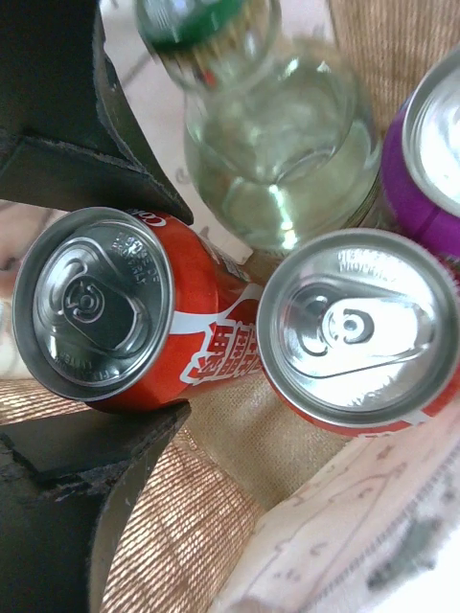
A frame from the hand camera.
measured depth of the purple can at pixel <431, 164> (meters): 0.099
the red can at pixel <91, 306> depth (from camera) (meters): 0.103
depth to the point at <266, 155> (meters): 0.101
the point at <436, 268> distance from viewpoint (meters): 0.095
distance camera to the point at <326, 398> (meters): 0.102
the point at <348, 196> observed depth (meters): 0.117
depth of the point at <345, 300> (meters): 0.102
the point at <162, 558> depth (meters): 0.128
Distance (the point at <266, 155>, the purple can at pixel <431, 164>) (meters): 0.044
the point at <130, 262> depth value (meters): 0.101
